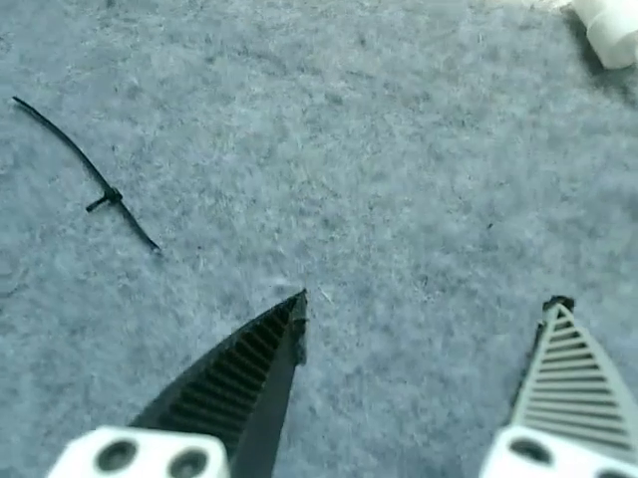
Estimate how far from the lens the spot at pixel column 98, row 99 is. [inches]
8.0 inches
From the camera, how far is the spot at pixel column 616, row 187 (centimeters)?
16.6 centimeters
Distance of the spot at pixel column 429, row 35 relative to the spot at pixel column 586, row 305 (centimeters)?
12.8 centimeters
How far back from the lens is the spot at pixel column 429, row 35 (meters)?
0.199 meters
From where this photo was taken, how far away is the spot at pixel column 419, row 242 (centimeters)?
16.5 centimeters
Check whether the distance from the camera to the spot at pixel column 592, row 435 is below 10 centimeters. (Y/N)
Y
